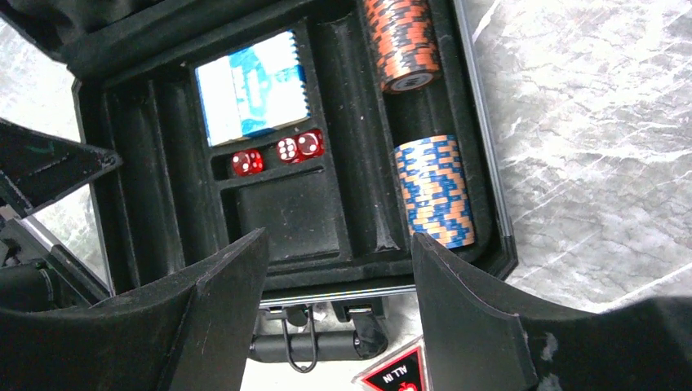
Q: How far past the fingertips, in the pointing direction, is the red die seen at (248, 164)? Answer in a sentence.
A: The red die seen at (248, 164) is 118 millimeters ahead.
Q: The red die seen at (248, 164) left of the gripper? (Y/N)
A: Y.
